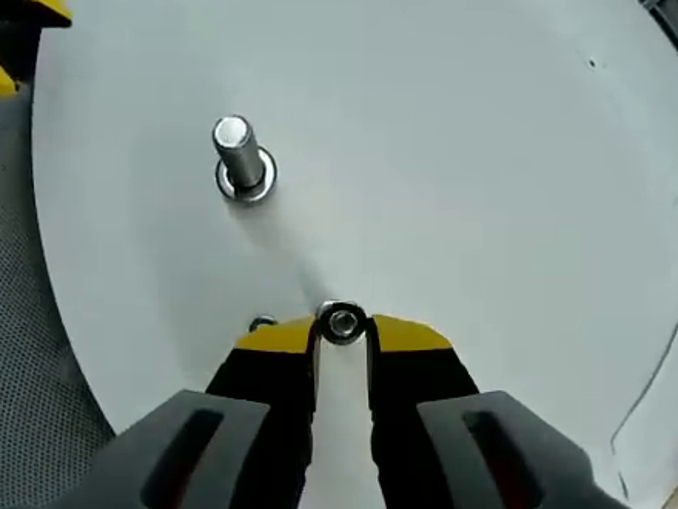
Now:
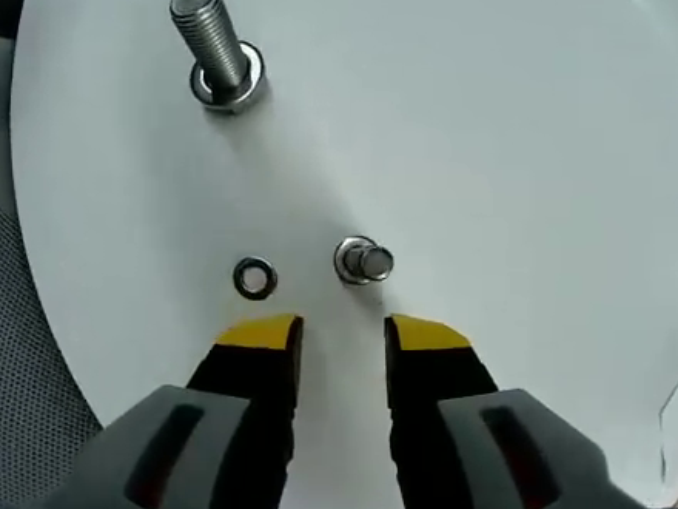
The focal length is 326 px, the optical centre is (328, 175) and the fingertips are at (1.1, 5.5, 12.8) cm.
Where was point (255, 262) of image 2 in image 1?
[265, 320]
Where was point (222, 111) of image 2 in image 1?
[238, 201]
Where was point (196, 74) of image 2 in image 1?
[220, 170]
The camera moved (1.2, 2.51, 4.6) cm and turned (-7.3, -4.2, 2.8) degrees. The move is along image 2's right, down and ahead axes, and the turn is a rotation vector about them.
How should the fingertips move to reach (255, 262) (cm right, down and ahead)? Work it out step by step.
Match in image 1: (265, 320)
Lens distortion: too large to triangulate
Estimated depth ≈ 13.8 cm
Right of the camera ≈ -3.2 cm
Down from the camera ≈ 3.9 cm
From the fingertips = (right, down, depth) - fingertips = (-3.2, 3.9, 13.8) - (1.1, 5.5, 12.8) = (-4.3, -1.6, 1.0) cm
Would closing now pinch that exact spot? maybe
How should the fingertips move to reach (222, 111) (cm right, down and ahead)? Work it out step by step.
Match in image 1: (238, 201)
Lens distortion: too large to triangulate
Estimated depth ≈ 15.5 cm
Right of the camera ≈ -5.3 cm
Down from the camera ≈ -3.2 cm
From the fingertips = (right, down, depth) - fingertips = (-5.3, -3.2, 15.5) - (1.1, 5.5, 12.8) = (-6.4, -8.7, 2.7) cm
Would closing now pinch that exact spot? no
